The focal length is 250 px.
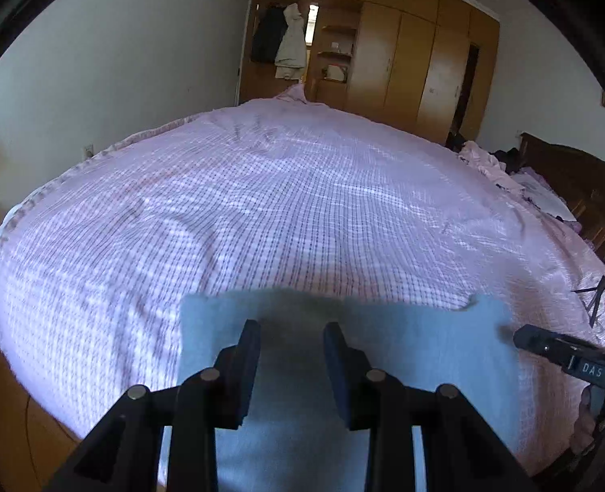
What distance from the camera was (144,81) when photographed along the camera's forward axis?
124.2 centimetres

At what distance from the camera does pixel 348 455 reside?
0.377 ft

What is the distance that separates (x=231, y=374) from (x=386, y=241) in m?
0.25

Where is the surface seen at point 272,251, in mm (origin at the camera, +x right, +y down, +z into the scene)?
(-28, 5, 226)

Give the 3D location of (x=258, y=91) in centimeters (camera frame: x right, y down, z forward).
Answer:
(-54.1, -202.6, 272.3)

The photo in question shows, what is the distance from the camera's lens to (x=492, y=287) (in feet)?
0.84

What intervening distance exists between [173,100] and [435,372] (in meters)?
2.40

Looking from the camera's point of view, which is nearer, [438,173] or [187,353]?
[187,353]

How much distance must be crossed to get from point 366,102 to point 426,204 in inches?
96.33

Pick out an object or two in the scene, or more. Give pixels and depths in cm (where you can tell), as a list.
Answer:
- dark headboard [573,179]
- wooden wardrobe [400,57]
- pink checked bedspread [300,199]: 32.3 cm

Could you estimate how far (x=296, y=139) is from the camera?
1.748 ft

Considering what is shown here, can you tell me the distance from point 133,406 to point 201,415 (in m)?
0.02

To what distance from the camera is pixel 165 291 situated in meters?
0.18

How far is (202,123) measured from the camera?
1.837 ft

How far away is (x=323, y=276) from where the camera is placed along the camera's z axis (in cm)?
21.5

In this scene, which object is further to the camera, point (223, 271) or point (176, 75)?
point (176, 75)

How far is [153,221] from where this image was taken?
22.6 cm

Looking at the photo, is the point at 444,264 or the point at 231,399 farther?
the point at 444,264
